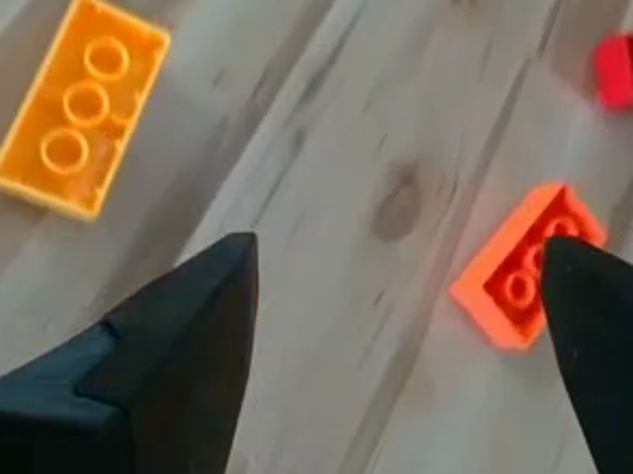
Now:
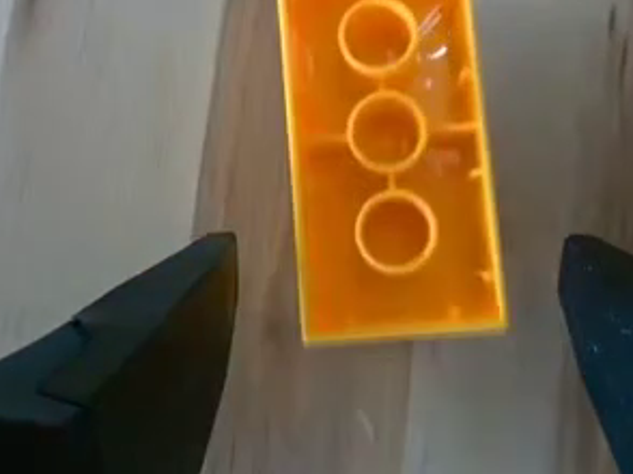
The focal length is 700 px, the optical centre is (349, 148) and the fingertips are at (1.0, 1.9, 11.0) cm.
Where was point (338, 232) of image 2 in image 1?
[34, 137]
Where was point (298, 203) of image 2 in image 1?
[25, 111]
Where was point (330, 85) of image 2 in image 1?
[69, 68]
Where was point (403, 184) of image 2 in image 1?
[81, 131]
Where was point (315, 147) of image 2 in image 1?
[45, 93]
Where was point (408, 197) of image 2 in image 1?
[79, 138]
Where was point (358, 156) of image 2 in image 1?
[65, 108]
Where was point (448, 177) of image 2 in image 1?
[104, 139]
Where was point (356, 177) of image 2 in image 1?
[59, 117]
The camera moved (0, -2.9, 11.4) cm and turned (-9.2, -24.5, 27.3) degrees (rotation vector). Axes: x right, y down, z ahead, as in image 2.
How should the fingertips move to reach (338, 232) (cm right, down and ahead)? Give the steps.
In image 1: (34, 137)
Lens distortion: small
Corrected for the turn = (34, 137) rotated by (9.2, 24.5, -27.3) degrees = (344, 99)
Shift in y = 99 − 232 = -133 px
Pixels from centre = 99 − 148 = -49 px
Depth = (focal length × move down − pixels from centre × move ahead) ÷ shift = (700 × (-2.9) − (-49) × 11.4) ÷ (-133) = (-2030 − (-558.6)) ÷ (-133) = -1471.4 ÷ (-133) = 11.1 cm
Right of the camera = (x − centre x) × depth ÷ focal length = (338 − 349) × 11.1 ÷ 700 = -0.2 cm
Down from the camera = (y − centre y) × depth ÷ focal length = (232 − 148) × 11.1 ÷ 700 = 1.3 cm
Offset = (right, down, depth) − fingertips = (-0.2, 1.3, 11.1) − (1.0, 1.9, 11.0) = (-1.2, -0.6, 0.1) cm
Would closing now pinch that exact spot? yes
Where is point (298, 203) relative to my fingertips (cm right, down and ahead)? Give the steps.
In image 1: (25, 111)
Lens distortion: small
Corrected for the turn = (25, 111) rotated by (9.2, 24.5, -27.3) degrees = (326, 82)
Shift in y = 82 − 203 = -121 px
Pixels from centre = 82 − 148 = -66 px
Depth = (focal length × move down − pixels from centre × move ahead) ÷ shift = (700 × (-2.9) − (-66) × 11.4) ÷ (-121) = (-2030 − (-752.4)) ÷ (-121) = -1277.6 ÷ (-121) = 10.6 cm
Right of the camera = (x − centre x) × depth ÷ focal length = (298 − 349) × 10.6 ÷ 700 = -0.8 cm
Down from the camera = (y − centre y) × depth ÷ focal length = (203 − 148) × 10.6 ÷ 700 = 0.8 cm
Offset = (right, down, depth) − fingertips = (-0.8, 0.8, 10.6) − (1.0, 1.9, 11.0) = (-1.8, -1.1, -0.4) cm
Would closing now pinch that exact spot? maybe
